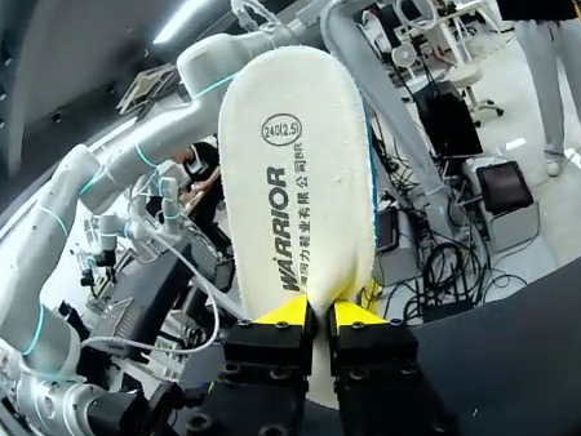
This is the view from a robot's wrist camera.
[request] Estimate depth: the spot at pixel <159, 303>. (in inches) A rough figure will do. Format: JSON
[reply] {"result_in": 45}
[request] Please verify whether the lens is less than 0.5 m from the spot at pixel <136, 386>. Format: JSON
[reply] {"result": false}
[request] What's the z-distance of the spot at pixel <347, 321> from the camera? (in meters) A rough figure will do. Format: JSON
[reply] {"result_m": 0.09}
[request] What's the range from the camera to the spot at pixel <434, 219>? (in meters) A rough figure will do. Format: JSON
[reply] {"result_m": 1.09}
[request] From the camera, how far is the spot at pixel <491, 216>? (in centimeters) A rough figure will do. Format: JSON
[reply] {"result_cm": 80}
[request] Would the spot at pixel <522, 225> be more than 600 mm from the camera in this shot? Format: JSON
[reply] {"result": true}
